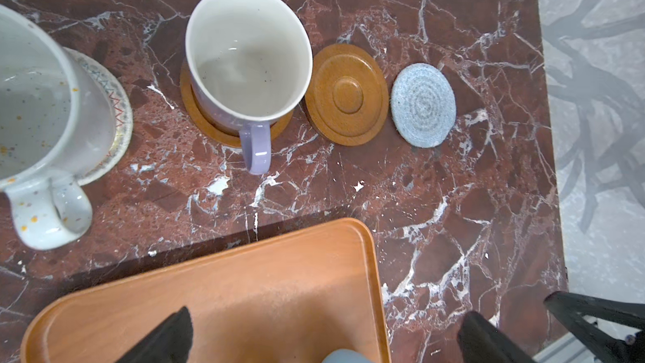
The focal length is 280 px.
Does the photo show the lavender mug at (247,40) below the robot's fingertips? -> No.
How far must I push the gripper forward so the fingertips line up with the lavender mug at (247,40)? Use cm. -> About 21.7 centimeters.
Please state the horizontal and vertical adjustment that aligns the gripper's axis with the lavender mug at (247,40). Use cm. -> Shift 6.7 centimeters to the left and 7.2 centimeters up.
